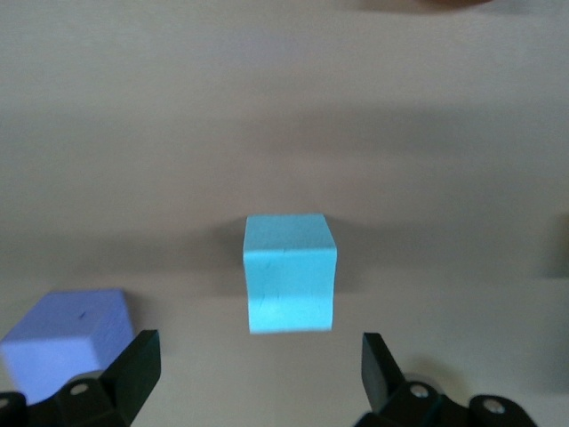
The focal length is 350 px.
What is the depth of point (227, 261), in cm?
28.3
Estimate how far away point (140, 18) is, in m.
0.212
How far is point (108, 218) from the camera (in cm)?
26.3
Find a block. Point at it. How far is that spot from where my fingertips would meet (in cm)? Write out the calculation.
Where the fingertips would meet: pixel (264, 340), depth ≈ 16.4 cm
Block: pixel (289, 249), depth ≈ 21.7 cm
Forward = object depth - fingertip depth = 21.7 - 16.4 = 5.3 cm
Right of the fingertips ≈ 1.3 cm
Down from the fingertips ≈ -3.8 cm
Straight-line distance = √(forward² + right² + down²) = √(5.3² + 1.3² + (-3.8)²) = 6.6 cm
